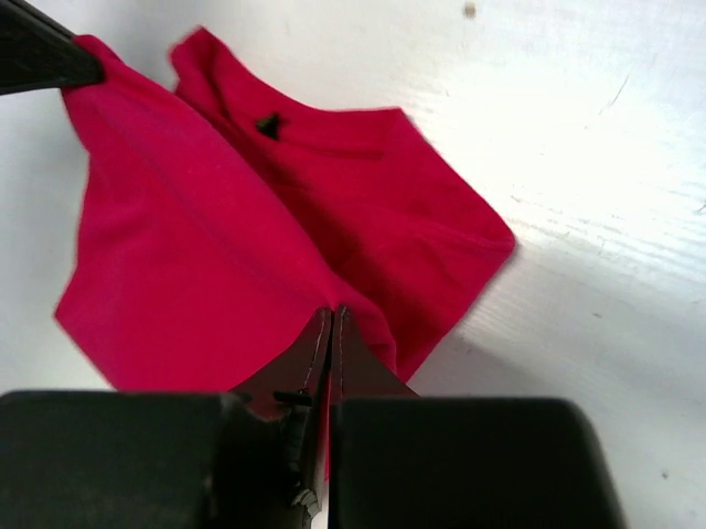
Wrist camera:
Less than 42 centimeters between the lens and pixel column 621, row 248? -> yes
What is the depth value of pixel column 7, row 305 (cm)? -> 39.3
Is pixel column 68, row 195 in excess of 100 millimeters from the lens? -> yes
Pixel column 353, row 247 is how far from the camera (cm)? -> 22.0
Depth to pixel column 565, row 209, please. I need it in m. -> 0.185
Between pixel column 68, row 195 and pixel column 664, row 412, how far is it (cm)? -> 40.9
